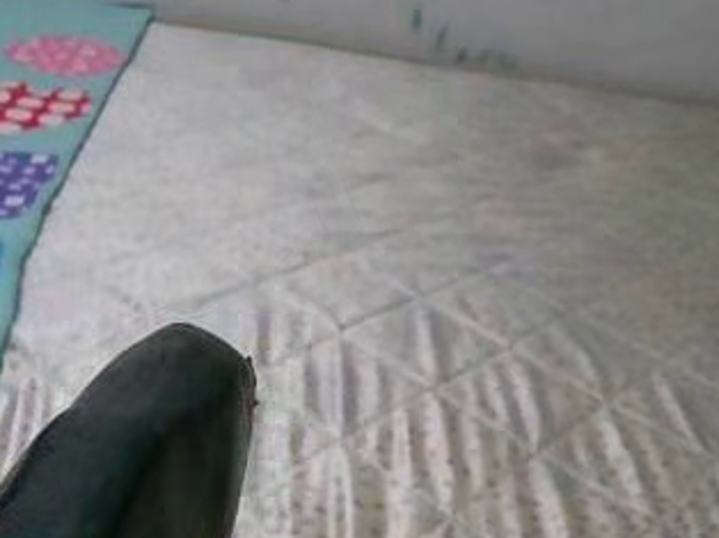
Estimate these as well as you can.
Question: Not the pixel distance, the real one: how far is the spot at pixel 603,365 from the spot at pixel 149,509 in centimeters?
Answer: 76 centimeters

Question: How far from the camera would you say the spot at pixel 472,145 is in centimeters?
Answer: 118 centimeters

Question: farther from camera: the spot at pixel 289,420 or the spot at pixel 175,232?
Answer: The spot at pixel 175,232

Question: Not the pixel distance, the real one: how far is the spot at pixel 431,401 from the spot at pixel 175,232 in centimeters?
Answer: 32 centimeters

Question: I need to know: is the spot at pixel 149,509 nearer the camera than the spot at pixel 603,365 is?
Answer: Yes

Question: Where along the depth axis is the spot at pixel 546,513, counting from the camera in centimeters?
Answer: 62 centimeters

